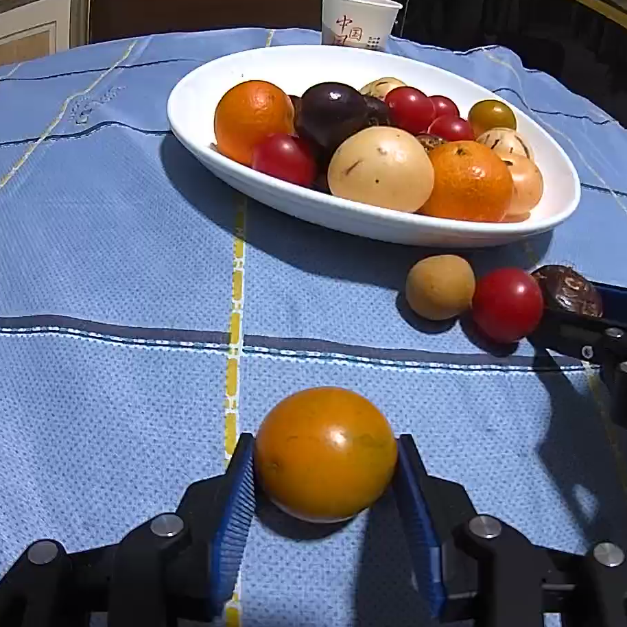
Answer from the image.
<question>Compared with the smooth orange-yellow round fruit near 324,447, does the white paper cup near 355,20 need the focus ring turned more toward infinity?</question>
<answer>yes</answer>
<question>Which would a lidar pulse from the camera bounce back from later: the smooth orange-yellow round fruit near 324,447 or the white paper cup?</question>
<answer>the white paper cup</answer>
<question>If each object's y is its pixel distance from the top edge of the image, which is nearer zero, the white paper cup or the smooth orange-yellow round fruit near 324,447?</question>
<answer>the white paper cup</answer>
